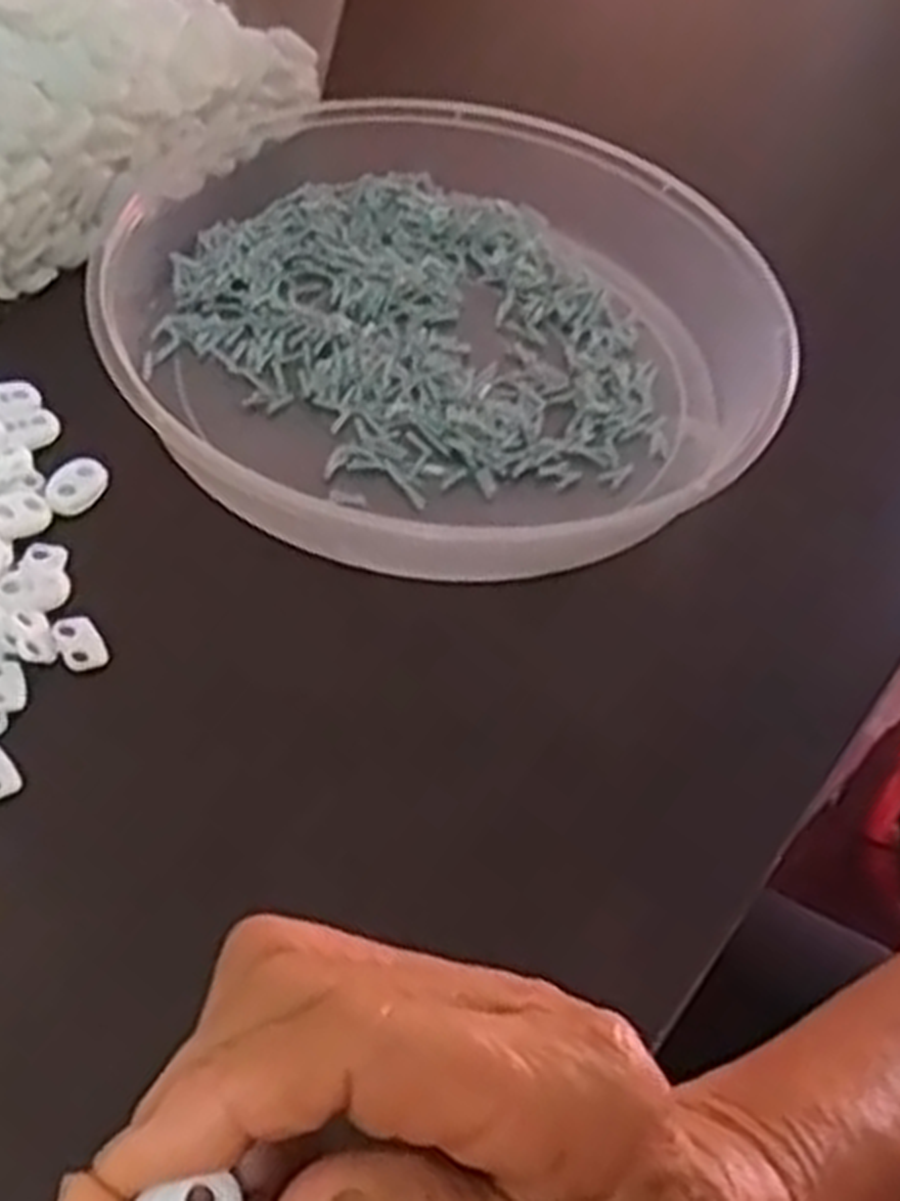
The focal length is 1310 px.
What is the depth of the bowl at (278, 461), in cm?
46.3
